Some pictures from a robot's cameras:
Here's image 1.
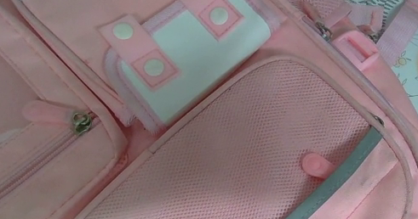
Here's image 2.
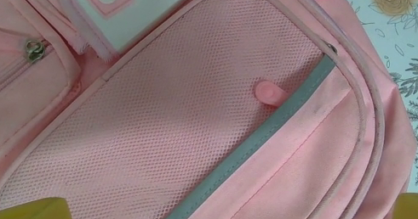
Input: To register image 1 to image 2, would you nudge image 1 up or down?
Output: up
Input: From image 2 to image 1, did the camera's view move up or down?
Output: up
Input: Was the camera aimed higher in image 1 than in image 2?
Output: yes
